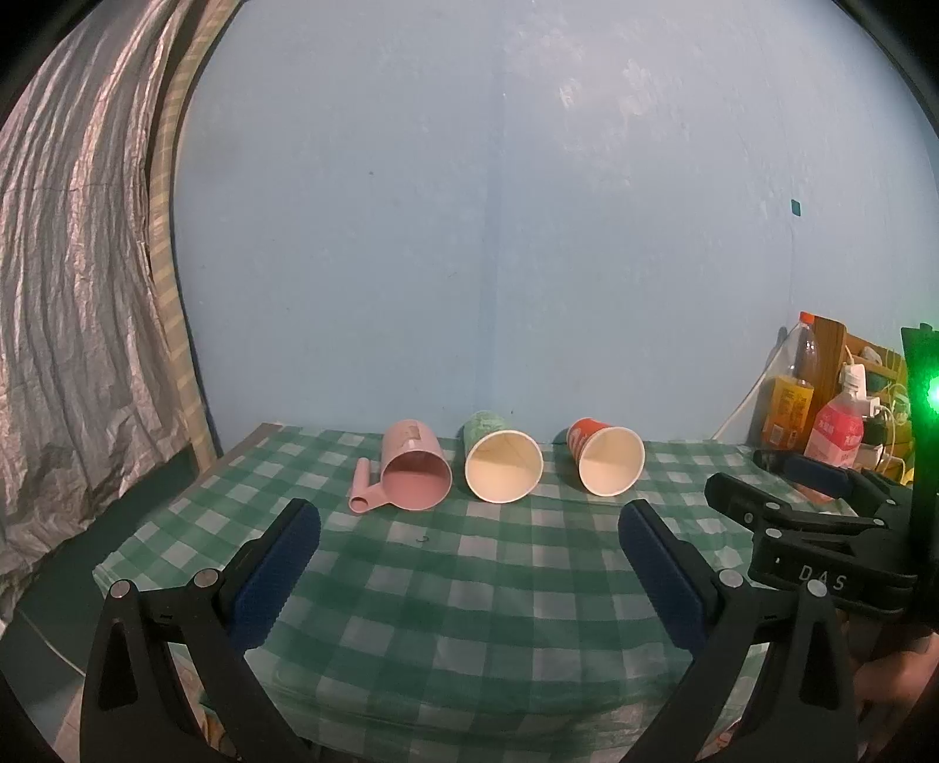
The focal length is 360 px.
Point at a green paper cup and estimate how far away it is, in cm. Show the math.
Position in the image: (500, 463)
Edge pixels: (466, 458), (541, 455)
Size in the image = √((541 - 466)² + (458 - 455)²) = 75 px
Actual size ≈ 8.4 cm
Distance = focal length · actual size / size in the image = 360 · 8.4 / 75 = 40.3 cm
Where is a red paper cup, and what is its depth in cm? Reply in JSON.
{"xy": [608, 465], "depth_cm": 42.9}
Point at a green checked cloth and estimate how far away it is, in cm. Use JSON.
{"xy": [470, 587], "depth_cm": 27.4}
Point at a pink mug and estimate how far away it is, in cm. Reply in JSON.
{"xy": [414, 471], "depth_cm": 40.6}
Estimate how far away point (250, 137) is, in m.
0.393
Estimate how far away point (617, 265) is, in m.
0.460
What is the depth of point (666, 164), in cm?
39.7
